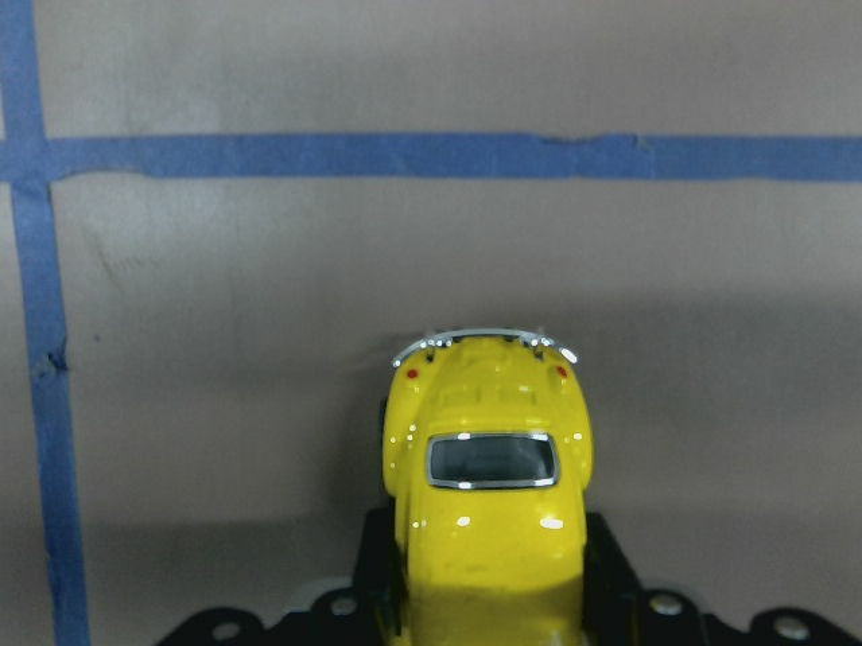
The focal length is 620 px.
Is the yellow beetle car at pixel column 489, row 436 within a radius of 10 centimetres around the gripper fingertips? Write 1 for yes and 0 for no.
1
